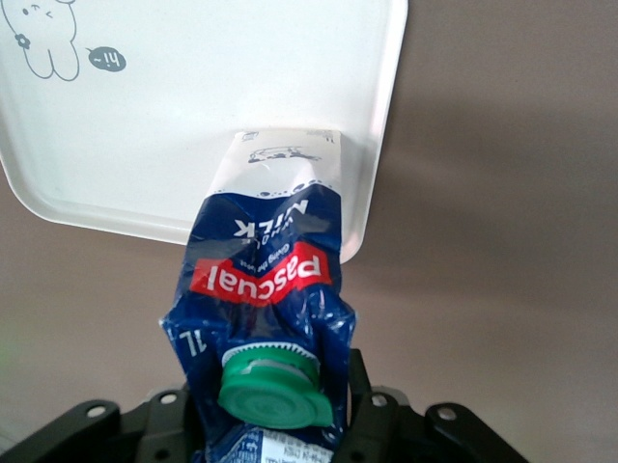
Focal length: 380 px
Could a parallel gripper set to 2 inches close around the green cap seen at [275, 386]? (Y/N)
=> Y
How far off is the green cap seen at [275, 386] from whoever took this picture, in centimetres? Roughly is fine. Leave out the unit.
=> 10
